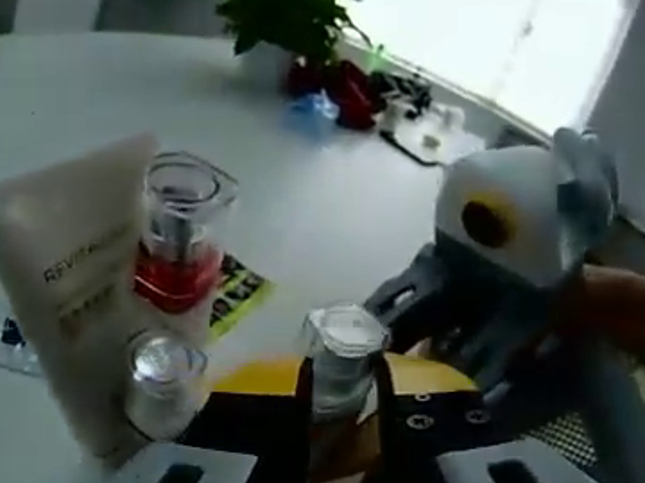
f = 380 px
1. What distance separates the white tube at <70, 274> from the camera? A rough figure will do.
Approximately 0.09 meters.
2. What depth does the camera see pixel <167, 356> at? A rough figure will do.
Roughly 0.12 meters from the viewpoint.
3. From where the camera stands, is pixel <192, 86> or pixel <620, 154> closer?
Looks like pixel <192, 86>.
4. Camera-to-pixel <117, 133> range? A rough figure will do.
Looks like 0.46 meters.
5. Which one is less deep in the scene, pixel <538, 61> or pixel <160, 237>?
Pixel <160, 237> sits closer.
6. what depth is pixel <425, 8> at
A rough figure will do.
1.87 meters from the camera.
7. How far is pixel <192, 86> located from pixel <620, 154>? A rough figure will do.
Around 2.22 meters, point to point.
